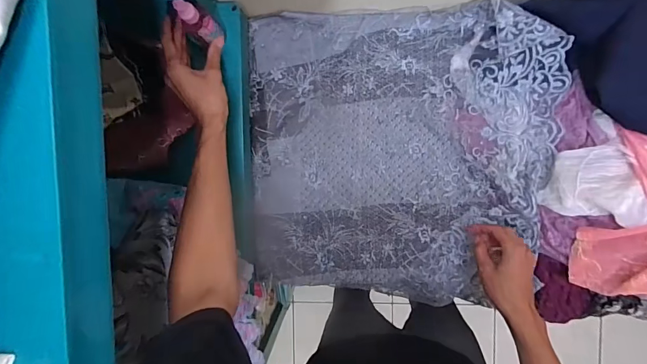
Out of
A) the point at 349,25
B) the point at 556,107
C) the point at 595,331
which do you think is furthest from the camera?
the point at 595,331

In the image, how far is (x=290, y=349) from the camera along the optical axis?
4.624 ft

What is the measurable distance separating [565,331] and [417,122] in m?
1.27

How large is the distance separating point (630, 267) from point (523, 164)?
20.7cm

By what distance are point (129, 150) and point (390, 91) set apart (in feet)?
1.50

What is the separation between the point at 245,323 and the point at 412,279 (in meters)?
0.31

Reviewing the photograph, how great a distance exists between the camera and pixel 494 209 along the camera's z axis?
655mm

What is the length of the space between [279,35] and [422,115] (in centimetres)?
30.1

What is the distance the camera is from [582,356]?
4.558ft

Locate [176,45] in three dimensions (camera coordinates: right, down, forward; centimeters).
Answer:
(-21.2, -19.8, 51.6)

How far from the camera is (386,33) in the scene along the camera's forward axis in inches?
25.72

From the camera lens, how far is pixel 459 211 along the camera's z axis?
664 millimetres

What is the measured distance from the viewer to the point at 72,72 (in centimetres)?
22.1

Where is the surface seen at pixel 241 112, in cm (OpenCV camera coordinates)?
(-13.7, -11.6, 59.9)

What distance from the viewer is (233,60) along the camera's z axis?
59.3cm

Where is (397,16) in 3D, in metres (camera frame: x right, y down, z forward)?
(0.131, -0.293, 0.639)

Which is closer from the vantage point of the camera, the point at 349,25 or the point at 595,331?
the point at 349,25

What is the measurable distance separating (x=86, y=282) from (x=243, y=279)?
15.54 inches

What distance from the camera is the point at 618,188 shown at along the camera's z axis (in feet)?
1.69

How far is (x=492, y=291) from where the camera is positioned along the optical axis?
52.4 centimetres

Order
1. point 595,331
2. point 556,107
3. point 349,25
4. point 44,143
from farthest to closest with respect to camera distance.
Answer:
point 595,331
point 349,25
point 556,107
point 44,143

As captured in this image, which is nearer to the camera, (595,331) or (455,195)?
(455,195)
